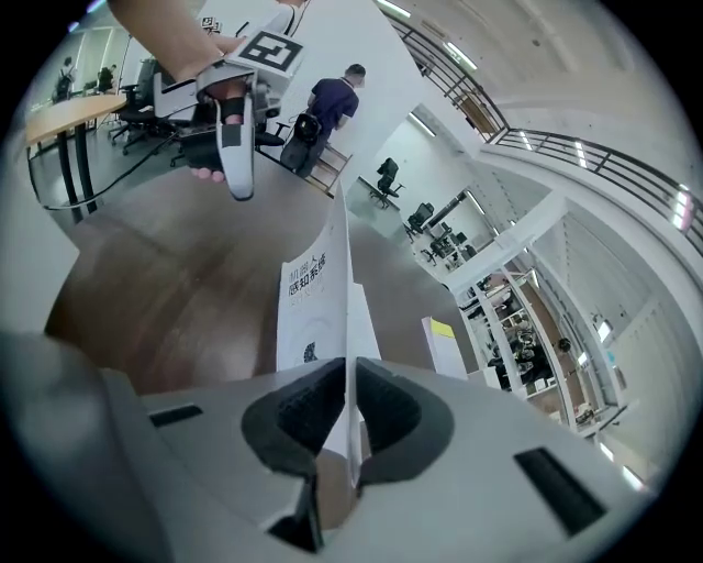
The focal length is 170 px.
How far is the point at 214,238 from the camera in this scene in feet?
0.759

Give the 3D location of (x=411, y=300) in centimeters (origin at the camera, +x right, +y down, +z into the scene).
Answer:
(19.1, 7.3, 50.1)

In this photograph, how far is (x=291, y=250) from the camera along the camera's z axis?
0.325 meters

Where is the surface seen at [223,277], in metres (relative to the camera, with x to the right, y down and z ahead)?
(-0.183, 0.001, 0.209)

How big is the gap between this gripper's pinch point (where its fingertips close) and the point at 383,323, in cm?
27.2

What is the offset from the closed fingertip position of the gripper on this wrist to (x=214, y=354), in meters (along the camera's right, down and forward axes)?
(-0.148, 0.036, 0.045)

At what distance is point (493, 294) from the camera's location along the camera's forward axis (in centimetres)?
202.1

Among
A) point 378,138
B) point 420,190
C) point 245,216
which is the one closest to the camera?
point 245,216

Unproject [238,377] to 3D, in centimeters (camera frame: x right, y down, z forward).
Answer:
(-12.7, 11.5, 15.4)

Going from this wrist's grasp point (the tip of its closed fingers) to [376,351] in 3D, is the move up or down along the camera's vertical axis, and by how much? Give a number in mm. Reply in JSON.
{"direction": "down", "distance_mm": 86}

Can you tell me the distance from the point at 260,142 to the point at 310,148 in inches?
28.83

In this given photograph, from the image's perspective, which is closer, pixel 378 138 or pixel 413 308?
pixel 413 308

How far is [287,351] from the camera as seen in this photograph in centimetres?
20.1

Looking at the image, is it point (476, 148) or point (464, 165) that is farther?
point (464, 165)

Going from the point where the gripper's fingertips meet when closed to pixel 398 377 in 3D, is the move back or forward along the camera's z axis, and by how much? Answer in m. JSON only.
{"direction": "back", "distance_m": 0.028}

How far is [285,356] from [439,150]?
16.989ft

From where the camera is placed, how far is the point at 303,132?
126.8cm

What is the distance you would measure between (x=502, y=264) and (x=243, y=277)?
255.1 centimetres

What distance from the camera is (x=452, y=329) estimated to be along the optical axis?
1.895ft

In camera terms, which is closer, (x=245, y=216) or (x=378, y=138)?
(x=245, y=216)

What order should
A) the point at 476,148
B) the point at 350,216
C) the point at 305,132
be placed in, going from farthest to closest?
the point at 476,148, the point at 305,132, the point at 350,216

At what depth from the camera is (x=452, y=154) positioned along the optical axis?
11.060ft

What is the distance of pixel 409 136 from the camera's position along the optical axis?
325.1 centimetres

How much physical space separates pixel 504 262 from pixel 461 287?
2.133ft

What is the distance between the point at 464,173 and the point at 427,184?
1.137 m

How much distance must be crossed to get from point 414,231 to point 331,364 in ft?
16.839

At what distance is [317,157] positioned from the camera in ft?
5.080
